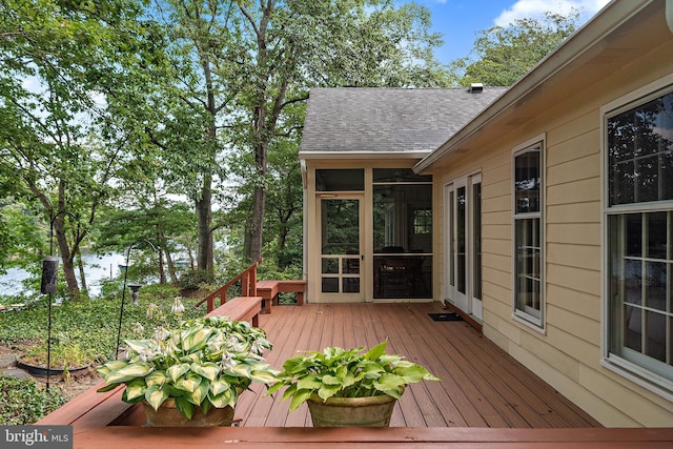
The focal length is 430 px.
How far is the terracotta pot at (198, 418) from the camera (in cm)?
174.0
